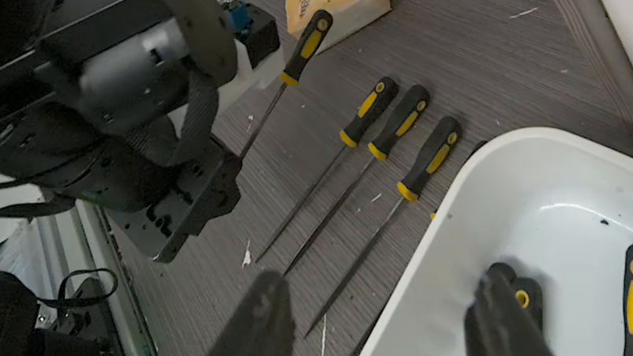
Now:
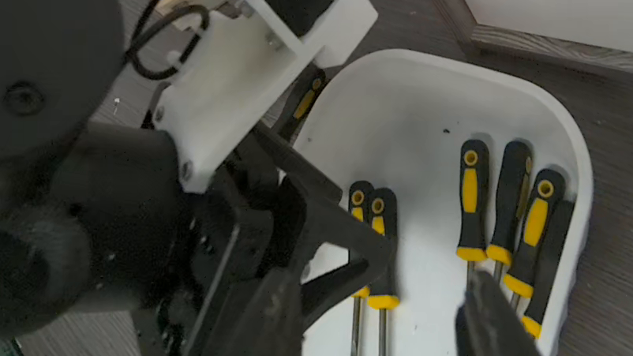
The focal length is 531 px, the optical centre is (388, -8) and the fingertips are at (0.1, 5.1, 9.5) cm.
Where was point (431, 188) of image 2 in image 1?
[584, 290]
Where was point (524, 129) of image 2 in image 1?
out of view
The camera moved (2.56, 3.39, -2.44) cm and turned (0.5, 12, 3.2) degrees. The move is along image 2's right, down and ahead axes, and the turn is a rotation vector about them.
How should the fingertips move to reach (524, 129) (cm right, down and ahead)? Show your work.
In image 1: out of view, so can't triangulate
Depth by eye: about 29.9 cm
Right of the camera: about 7.7 cm
Down from the camera: about 7.2 cm
Offset = (right, down, depth) - fingertips = (7.7, 7.2, 29.9) - (0.1, 5.1, 9.5) = (7.6, 2.1, 20.4) cm
Would the fingertips close on that exact spot? no
